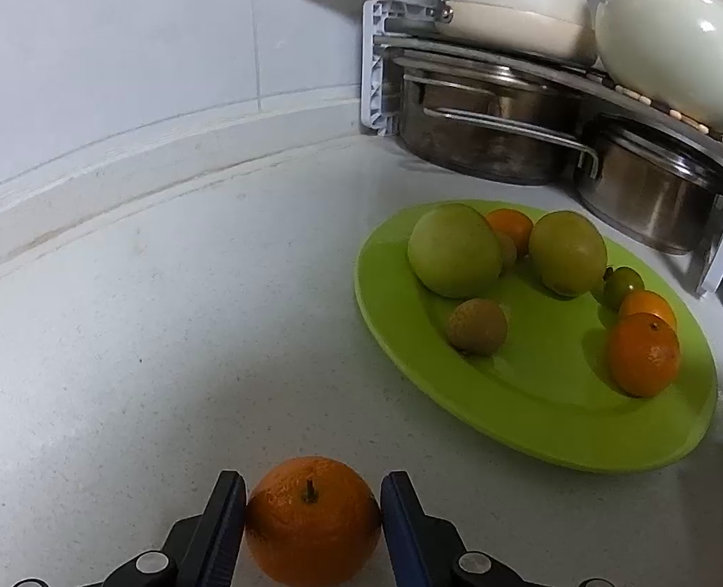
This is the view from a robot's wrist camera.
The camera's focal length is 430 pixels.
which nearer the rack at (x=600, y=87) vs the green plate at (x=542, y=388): The green plate
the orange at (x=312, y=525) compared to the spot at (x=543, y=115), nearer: The orange at (x=312, y=525)
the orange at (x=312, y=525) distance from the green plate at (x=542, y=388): 13.0 cm
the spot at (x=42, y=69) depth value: 23.9 cm
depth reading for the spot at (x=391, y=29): 41.3 cm
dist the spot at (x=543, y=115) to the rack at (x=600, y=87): 8.2 cm
